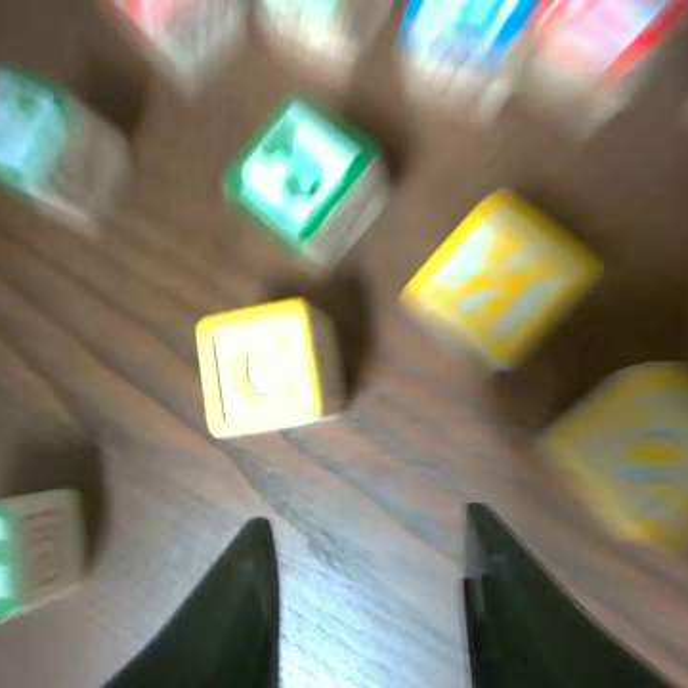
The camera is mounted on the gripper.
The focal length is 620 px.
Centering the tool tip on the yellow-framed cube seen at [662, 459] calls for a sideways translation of 7 cm to the right.
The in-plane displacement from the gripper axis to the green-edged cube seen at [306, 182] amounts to 1 cm to the left and 4 cm up.
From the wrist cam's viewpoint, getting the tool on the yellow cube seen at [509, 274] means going up.
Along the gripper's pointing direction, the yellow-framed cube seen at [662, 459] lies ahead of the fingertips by 4 cm.
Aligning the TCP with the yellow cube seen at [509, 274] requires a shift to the right.
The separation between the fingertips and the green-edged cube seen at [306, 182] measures 10 cm.
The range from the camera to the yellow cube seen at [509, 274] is 14 cm.
